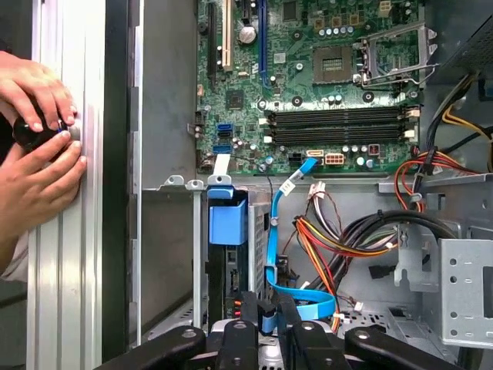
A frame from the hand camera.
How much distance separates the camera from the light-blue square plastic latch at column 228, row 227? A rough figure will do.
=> Close to 21 cm.
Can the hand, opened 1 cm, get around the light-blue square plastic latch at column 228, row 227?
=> no
